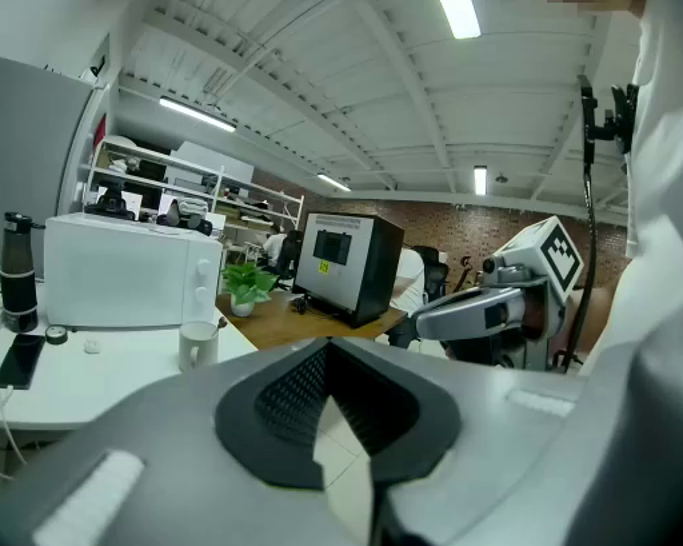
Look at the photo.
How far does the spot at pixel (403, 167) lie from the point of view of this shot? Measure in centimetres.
Roughly 381.6 cm.
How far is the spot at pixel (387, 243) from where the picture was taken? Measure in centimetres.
Roughly 92.3 cm.
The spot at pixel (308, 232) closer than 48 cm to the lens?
no
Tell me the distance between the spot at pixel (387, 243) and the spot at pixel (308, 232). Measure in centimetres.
Close to 40.3 cm.
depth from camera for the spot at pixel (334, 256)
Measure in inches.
The depth is 36.6 in.
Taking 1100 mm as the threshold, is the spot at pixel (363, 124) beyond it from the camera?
yes
